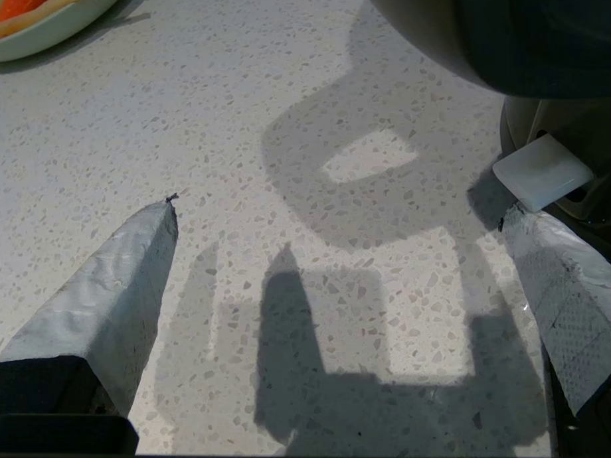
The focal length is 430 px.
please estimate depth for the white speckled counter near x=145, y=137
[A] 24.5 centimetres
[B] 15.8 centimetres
[A] 24.5 centimetres
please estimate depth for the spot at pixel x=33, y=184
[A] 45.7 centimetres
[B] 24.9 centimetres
[B] 24.9 centimetres
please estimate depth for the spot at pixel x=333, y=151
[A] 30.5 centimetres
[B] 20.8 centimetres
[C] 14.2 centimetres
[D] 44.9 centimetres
[B] 20.8 centimetres
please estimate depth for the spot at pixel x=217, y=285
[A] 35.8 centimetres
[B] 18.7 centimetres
[B] 18.7 centimetres
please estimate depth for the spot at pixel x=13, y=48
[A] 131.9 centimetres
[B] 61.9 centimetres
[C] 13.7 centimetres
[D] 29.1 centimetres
[D] 29.1 centimetres
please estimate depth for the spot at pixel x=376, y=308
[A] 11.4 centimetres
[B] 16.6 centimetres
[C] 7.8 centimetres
[B] 16.6 centimetres
